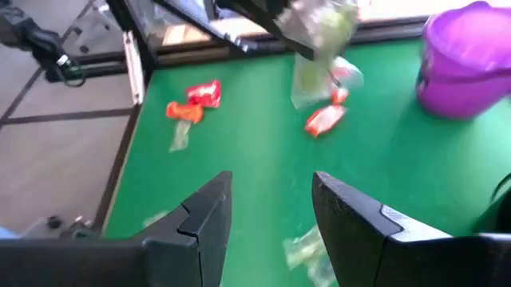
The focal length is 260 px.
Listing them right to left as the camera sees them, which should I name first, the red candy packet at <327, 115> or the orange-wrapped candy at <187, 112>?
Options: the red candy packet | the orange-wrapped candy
the red candy packet
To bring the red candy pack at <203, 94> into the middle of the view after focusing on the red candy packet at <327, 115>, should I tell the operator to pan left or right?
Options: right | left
left
